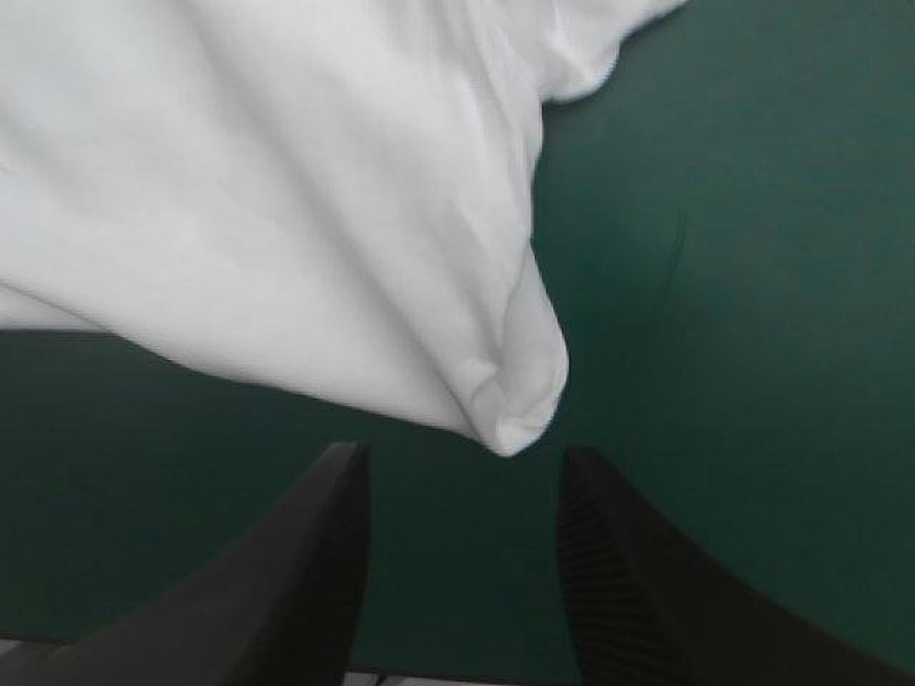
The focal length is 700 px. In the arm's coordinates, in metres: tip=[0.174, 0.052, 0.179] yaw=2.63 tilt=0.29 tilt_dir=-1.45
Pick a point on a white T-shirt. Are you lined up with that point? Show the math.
White T-shirt: at (275, 192)
Going straight down, the gripper lands at: (507, 390)
Offset right in the image ≈ -0.072 m
Offset up in the image ≈ 0.053 m
Image right, in the arm's axes = (cos(yaw), sin(yaw)) = (cos(2.63), sin(2.63)) = (-0.872, 0.490)
Image up, in the arm's axes = (-sin(yaw), cos(yaw)) = (-0.490, -0.872)
Move = offset right × image right + offset up × image up = -0.072 × (-0.872, 0.490) + 0.053 × (-0.490, -0.872) = (0.037, -0.081) m
New position = tip + move = (0.174, 0.052) + (0.037, -0.081) = (0.211, -0.029) m
Length of the move = √(0.037² + (-0.081)²) = 0.089 m
Lined up (within 0.02 m)? 0.089 ≥ 0.02, so no
